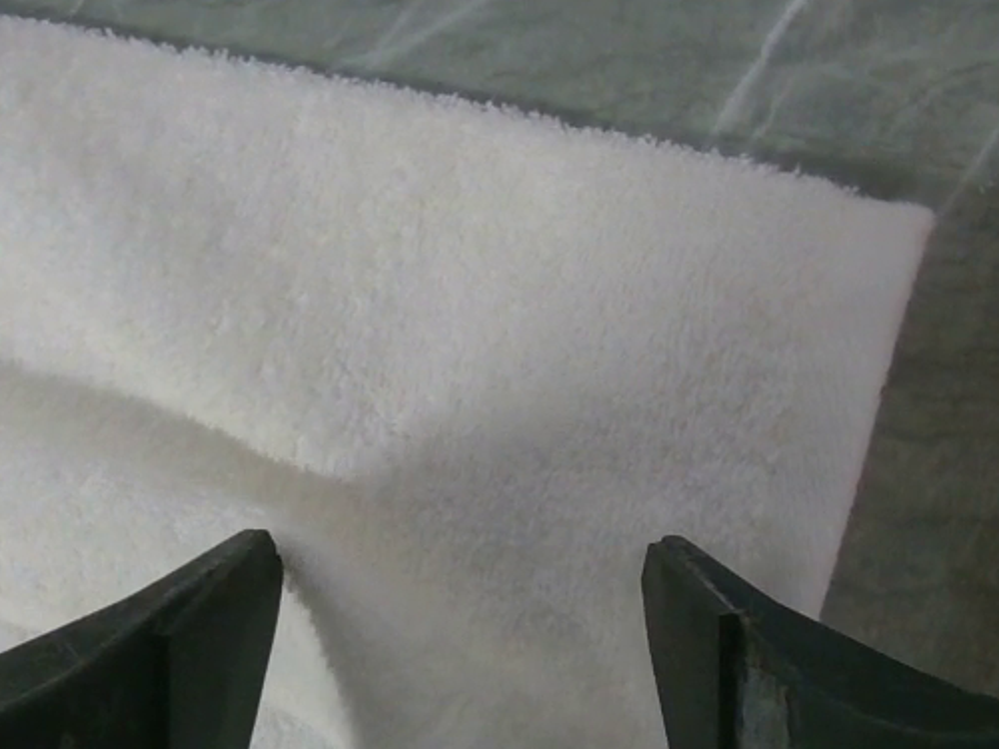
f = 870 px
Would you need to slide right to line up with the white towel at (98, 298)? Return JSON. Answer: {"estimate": false}
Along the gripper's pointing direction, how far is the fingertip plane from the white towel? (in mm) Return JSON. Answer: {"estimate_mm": 63}
